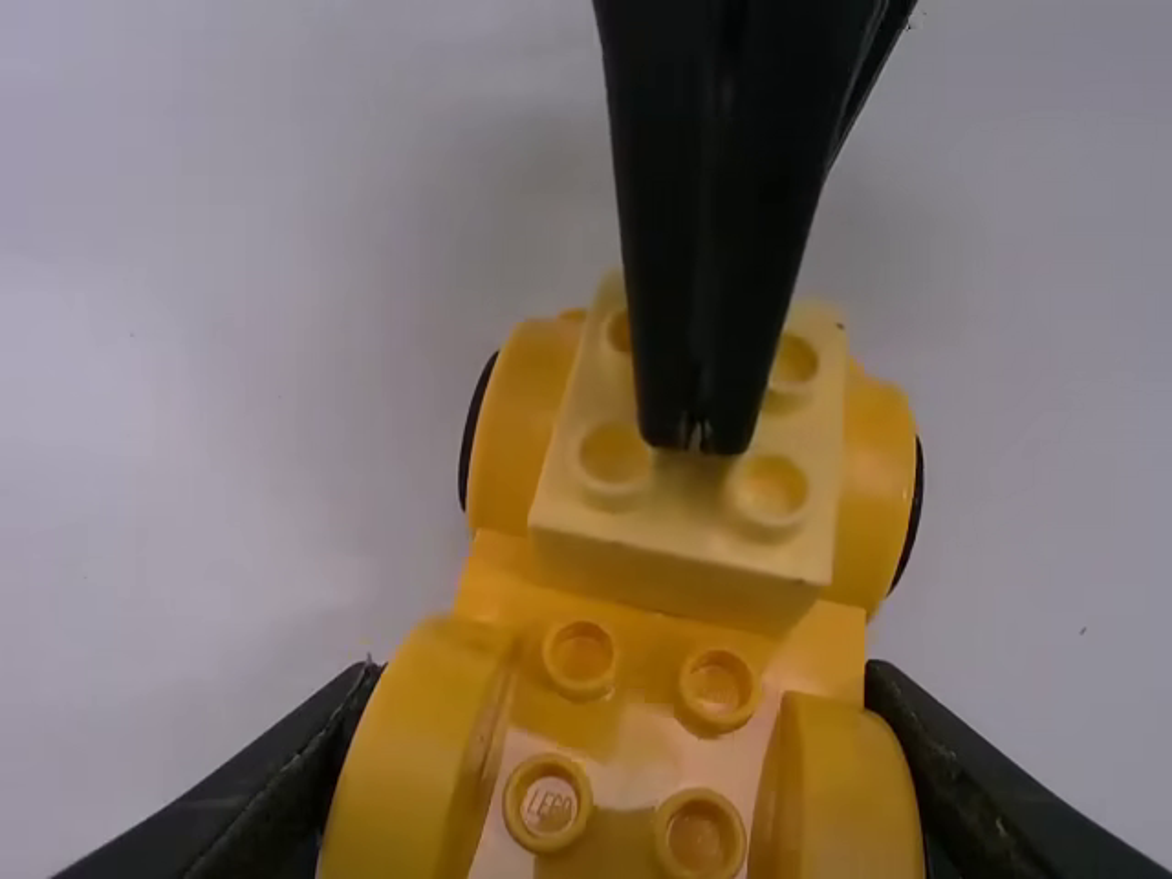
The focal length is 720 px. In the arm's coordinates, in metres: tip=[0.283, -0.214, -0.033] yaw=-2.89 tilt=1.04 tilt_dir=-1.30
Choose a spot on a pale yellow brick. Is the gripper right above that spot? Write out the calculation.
Pale yellow brick: pixel (691, 511)
Going straight down, the gripper lands at: (605, 706)
Gap right in the image ~ 0.010 m
Gap up in the image ~ 0.010 m
Image right, in the arm's axes = (cos(yaw), sin(yaw)) = (cos(-2.89), sin(-2.89)) = (-0.969, -0.249)
Image up, in the arm's axes = (-sin(yaw), cos(yaw)) = (0.249, -0.969)
Move = gap right * image right + gap up * image up = 0.010 * (-0.969, -0.249) + 0.010 * (0.249, -0.969) = (-0.007, -0.012) m
Target = tip + move = (0.283, -0.214) + (-0.007, -0.012) = (0.276, -0.226) m
Length of the move = sqrt((-0.007)**2 + (-0.012)**2) = 0.014 m
Lined up (within 0.02 m)? 0.014 < 0.02, so yes
